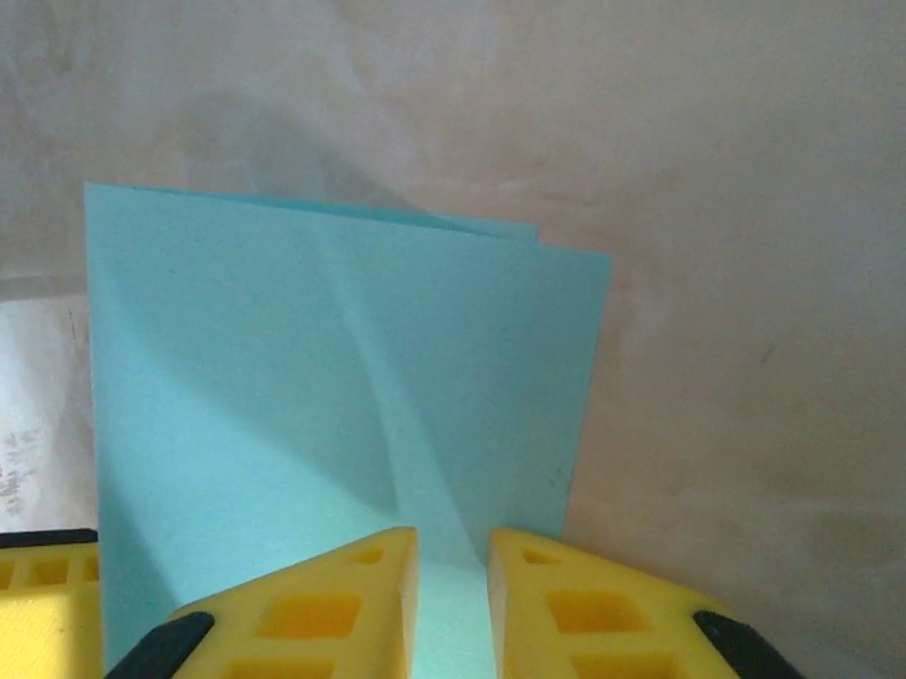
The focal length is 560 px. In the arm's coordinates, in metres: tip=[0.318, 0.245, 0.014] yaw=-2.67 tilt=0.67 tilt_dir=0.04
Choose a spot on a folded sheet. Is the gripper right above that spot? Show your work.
Folded sheet: at (312, 382)
Spot straight below the gripper: (461, 552)
Offset right in the picture ≈ -0.028 m
Offset up in the picture ≈ 0.027 m
Picture right, in the arm's axes = (cos(yaw), sin(yaw)) = (cos(-2.67), sin(-2.67)) = (-0.891, -0.454)
Picture up, in the arm's axes = (-sin(yaw), cos(yaw)) = (0.454, -0.891)
Move = offset right × picture right + offset up × picture up = -0.028 × (-0.891, -0.454) + 0.027 × (0.454, -0.891) = (0.037, -0.011) m
Goal = tip + move = (0.318, 0.245) + (0.037, -0.011) = (0.355, 0.234) m
Length of the move = √(0.037² + (-0.011)²) = 0.039 m
Lined up (within 0.02 m)? 0.039 ≥ 0.02, so no
